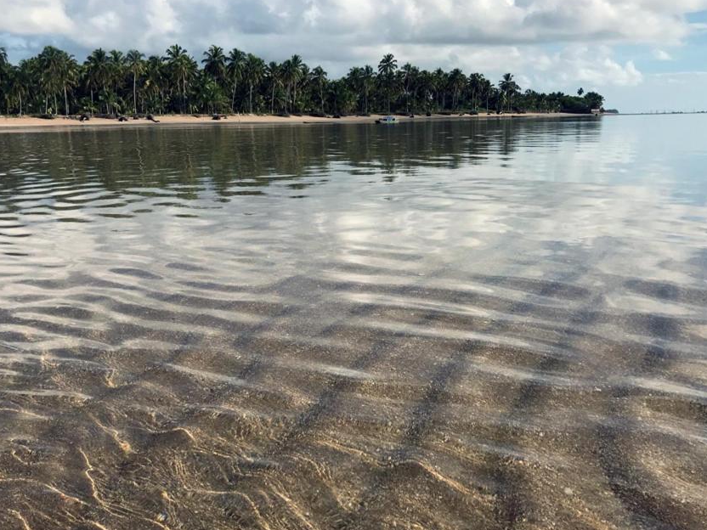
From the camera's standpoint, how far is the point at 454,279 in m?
8.74

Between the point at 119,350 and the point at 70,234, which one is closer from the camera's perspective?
the point at 119,350

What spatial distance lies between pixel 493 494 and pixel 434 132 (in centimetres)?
7753

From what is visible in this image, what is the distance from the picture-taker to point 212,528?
3.54 metres

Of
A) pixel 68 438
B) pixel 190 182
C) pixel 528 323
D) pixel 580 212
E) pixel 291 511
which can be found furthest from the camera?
pixel 190 182

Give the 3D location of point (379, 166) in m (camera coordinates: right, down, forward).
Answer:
(1.39, -5.29, 29.93)

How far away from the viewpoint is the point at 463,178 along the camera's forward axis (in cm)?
2339

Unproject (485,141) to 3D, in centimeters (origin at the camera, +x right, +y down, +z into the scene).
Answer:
(1249, -1168, 5299)

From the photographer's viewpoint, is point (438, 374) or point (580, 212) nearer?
point (438, 374)

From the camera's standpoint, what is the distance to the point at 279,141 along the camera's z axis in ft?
170

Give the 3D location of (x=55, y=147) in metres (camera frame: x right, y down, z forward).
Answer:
(-22.98, -9.08, 43.29)

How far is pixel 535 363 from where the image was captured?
5754 mm

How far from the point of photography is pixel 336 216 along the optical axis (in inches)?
563

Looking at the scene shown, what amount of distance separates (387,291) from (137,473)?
15.5ft

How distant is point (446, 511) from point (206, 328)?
4.08 meters

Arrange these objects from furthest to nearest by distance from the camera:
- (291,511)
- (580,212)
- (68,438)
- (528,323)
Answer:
(580,212), (528,323), (68,438), (291,511)

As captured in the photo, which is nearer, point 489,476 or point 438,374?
point 489,476

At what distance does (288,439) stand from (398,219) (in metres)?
9.91

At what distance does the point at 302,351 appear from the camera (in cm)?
616

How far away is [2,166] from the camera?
2942 centimetres

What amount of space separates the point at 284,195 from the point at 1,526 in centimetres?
1516

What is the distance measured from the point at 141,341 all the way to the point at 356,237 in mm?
6096

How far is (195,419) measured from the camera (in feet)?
15.7
